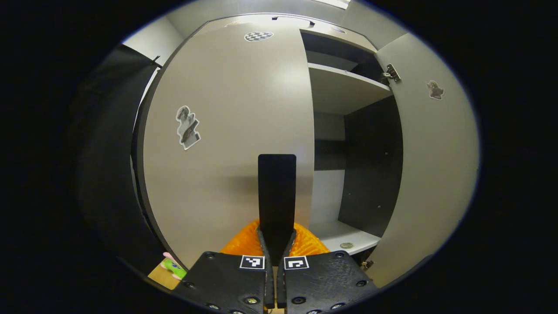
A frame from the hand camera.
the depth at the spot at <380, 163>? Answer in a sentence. From where the picture was taken, the spot at <380, 163> is about 29.0 cm away.
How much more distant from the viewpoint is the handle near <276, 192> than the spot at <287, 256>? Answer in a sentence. Along the optical axis, the handle near <276, 192> is offset behind the spot at <287, 256> by 4.2 cm.
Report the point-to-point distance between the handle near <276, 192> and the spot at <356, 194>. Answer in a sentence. The distance separating the handle near <276, 192> and the spot at <356, 194> is roughly 39.5 cm.
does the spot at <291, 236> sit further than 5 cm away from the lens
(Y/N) Y
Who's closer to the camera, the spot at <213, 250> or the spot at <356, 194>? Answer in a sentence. Of the spot at <213, 250> and the spot at <356, 194>, the lower depth value goes to the spot at <213, 250>.
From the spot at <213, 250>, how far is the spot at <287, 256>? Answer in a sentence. The actual distance between the spot at <213, 250> and the spot at <287, 256> is close to 18.0 cm.
